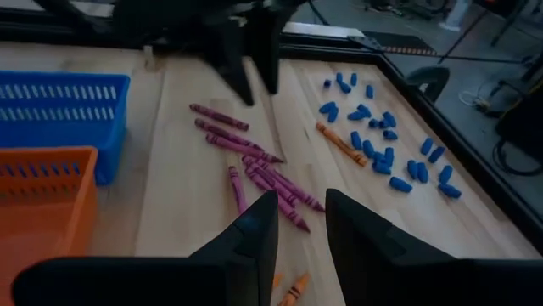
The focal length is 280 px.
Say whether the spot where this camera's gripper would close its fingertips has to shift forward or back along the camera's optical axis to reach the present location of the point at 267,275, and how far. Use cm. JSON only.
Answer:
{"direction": "back", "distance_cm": 3.5}

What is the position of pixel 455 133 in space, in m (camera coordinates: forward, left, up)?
(0.381, -0.251, 0.028)

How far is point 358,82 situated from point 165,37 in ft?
1.224

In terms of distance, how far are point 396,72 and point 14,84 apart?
529mm

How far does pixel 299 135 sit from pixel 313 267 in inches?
6.69

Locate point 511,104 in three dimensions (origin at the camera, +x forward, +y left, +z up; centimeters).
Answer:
(228.4, -198.1, 40.8)

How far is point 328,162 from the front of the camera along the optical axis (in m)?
0.326

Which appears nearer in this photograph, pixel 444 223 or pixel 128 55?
pixel 444 223

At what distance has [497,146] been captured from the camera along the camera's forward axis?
1813mm

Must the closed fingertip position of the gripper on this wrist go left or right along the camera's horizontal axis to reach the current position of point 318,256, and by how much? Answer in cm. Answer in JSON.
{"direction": "right", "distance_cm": 2.8}

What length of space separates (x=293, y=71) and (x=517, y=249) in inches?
14.77

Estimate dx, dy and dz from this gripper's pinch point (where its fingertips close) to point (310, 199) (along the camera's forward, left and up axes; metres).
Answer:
(0.168, -0.026, -0.027)

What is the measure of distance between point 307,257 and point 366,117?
244mm

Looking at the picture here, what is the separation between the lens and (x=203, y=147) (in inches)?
12.30

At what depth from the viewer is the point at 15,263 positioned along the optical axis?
19.4 centimetres

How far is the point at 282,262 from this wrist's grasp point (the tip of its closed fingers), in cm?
14.3

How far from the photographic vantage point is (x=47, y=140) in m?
0.281

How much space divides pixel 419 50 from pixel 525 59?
1.402 meters

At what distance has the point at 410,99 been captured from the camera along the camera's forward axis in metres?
0.455

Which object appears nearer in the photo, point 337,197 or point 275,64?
point 337,197

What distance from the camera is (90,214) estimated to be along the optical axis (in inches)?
8.21

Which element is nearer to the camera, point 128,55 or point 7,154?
point 7,154

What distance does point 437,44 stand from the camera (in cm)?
311.6

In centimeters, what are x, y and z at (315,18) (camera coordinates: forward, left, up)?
(311.6, -45.7, 153.7)

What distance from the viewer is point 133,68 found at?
40.4 cm

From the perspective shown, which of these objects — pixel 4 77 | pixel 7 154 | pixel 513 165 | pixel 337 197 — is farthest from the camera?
pixel 513 165

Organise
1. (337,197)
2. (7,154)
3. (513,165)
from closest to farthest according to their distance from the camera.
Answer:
1. (337,197)
2. (7,154)
3. (513,165)
